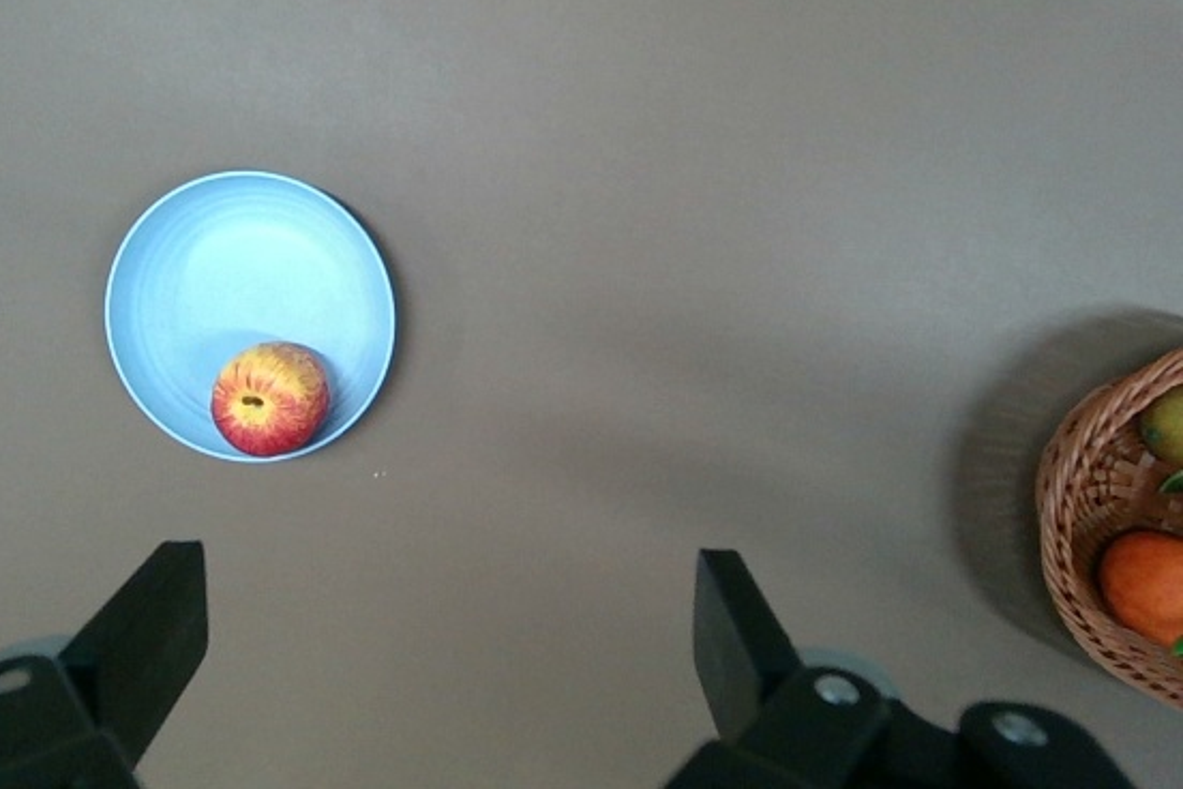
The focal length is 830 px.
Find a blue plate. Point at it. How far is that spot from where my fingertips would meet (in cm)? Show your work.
Where the fingertips would meet: at (451, 597), depth ≈ 16.4 cm
Blue plate: at (247, 258), depth ≈ 57.7 cm
Ahead = object depth - fingertip depth = 57.7 - 16.4 = 41.3 cm
Right of the fingertips ≈ -16.8 cm
Down from the fingertips ≈ -8.0 cm
Distance = √(ahead² + right² + down²) = √(41.3² + (-16.8)² + (-8.0)²) = 45.3 cm
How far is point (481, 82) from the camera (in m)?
0.569
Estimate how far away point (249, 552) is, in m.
0.605
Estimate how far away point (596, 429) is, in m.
0.590
